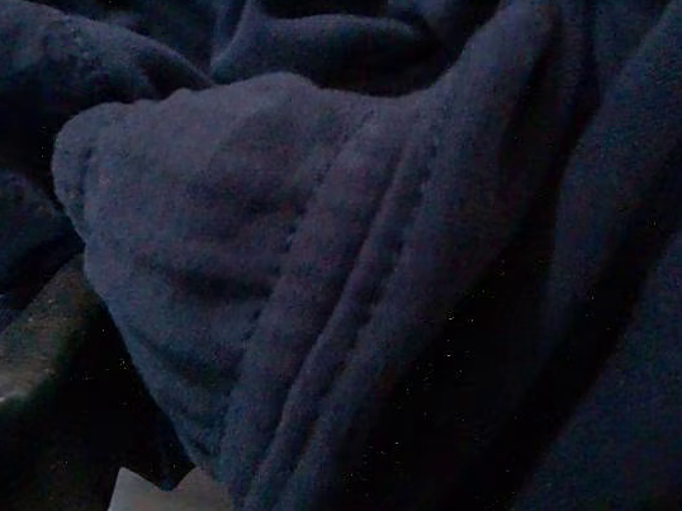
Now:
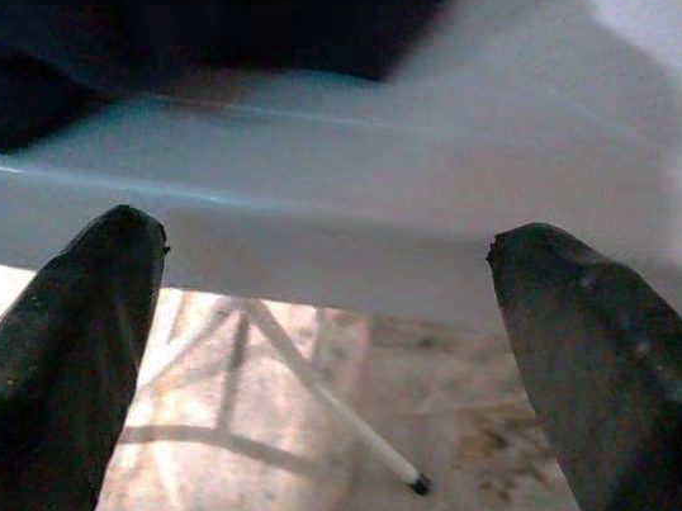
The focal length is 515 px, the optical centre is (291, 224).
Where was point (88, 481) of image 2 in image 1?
on the gripper
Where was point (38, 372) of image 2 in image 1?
on the gripper
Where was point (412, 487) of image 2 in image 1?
out of view
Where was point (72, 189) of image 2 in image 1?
out of view
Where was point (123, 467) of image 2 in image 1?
out of view
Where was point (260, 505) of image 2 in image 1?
out of view
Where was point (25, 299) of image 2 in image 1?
on the gripper
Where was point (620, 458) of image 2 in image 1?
on the gripper
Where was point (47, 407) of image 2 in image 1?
on the gripper
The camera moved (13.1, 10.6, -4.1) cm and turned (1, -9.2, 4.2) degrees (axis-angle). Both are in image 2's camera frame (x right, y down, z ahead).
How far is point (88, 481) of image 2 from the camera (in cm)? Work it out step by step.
Same point in image 1: it moves with the camera, so can't triangulate
Depth by eye ≈ 6.6 cm
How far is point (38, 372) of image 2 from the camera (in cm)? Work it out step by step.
Same point in image 1: it moves with the camera, so can't triangulate
Depth by eye ≈ 5.7 cm
